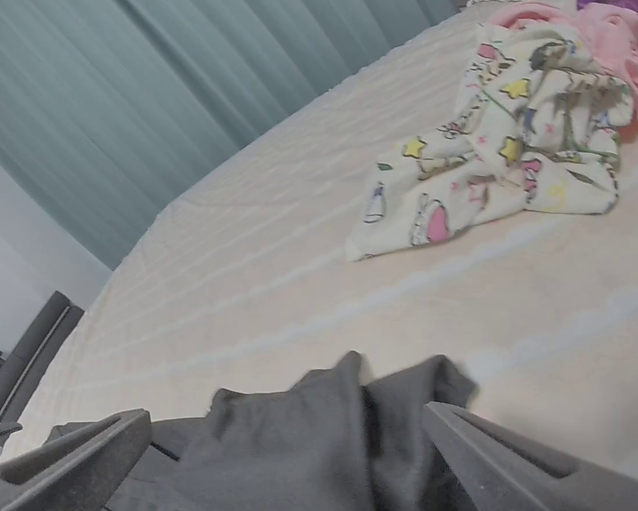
Would pixel (71, 128) be more than 2500 millimetres from the camera in this shot?
No
From this vantage point, how far off is pixel (415, 49)?
760 millimetres
How far does the camera sit from pixel (225, 29)?
1140 millimetres
Estimate depth: pixel (270, 209).
489 millimetres
What's the 3D distance pixel (71, 128) to pixel (270, 209)?
1845 millimetres
